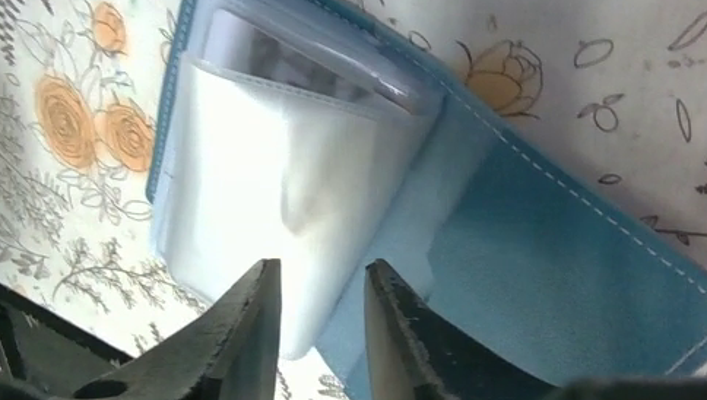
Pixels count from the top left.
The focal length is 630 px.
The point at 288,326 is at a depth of 18.3 cm.
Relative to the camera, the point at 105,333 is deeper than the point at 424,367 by 21.8 cm.
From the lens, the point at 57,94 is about 24.6 cm away.
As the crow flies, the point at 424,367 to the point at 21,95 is 24.4 cm.
